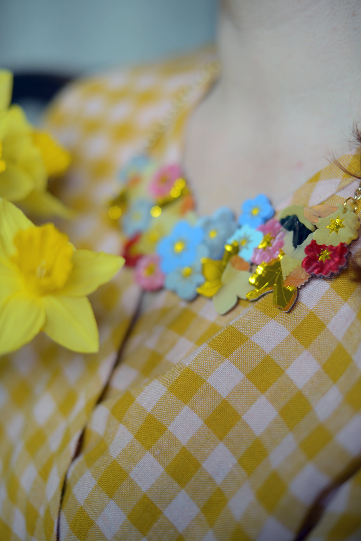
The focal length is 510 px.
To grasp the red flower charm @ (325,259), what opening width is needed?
0.019 meters
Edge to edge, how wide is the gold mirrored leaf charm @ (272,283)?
0.017 meters
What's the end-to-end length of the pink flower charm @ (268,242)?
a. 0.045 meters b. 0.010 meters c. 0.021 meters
c. 0.021 meters
